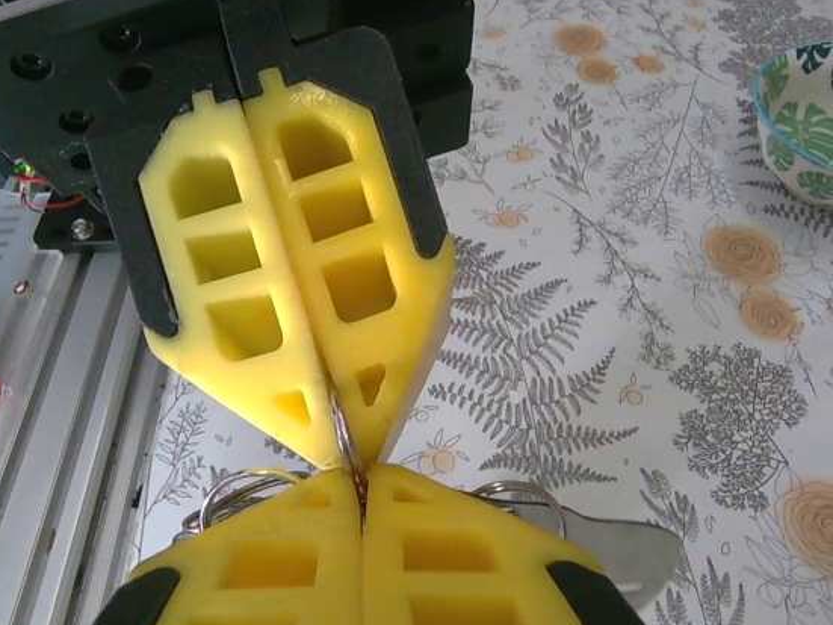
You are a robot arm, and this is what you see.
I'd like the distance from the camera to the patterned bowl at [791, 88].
0.354m

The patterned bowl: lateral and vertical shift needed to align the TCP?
0.267m right; 0.024m up

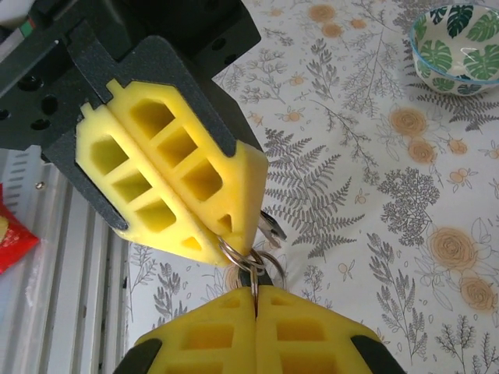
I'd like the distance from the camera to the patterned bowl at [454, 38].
0.366m

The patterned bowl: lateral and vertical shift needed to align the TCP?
0.248m right; 0.080m up

